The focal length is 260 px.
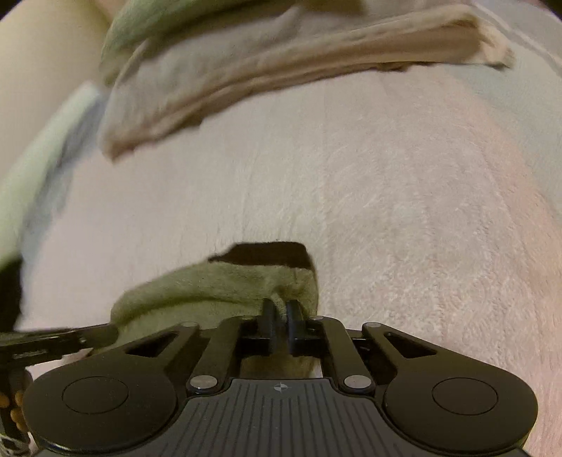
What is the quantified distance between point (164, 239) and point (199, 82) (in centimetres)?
24.3

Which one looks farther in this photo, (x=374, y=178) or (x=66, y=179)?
(x=66, y=179)

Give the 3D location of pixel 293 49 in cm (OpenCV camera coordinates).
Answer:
(1.3, -25.1, 26.6)

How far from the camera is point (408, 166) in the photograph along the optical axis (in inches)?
7.02

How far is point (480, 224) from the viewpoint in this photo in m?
0.134

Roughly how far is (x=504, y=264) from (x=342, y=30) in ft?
1.023

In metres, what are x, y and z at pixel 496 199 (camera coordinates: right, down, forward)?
(0.149, -0.032, 0.135)

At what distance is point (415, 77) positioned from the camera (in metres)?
0.235

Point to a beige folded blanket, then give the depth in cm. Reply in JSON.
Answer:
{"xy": [281, 70], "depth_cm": 29.5}

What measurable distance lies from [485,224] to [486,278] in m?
0.038

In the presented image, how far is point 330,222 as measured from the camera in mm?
181

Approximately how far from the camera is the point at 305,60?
276 millimetres

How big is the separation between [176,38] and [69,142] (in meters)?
0.838

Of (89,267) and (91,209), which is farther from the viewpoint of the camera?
(91,209)

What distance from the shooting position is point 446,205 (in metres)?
0.151

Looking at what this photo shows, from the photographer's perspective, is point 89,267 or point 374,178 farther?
point 89,267

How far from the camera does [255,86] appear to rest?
32.1 centimetres

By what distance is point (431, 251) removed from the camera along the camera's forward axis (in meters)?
0.141
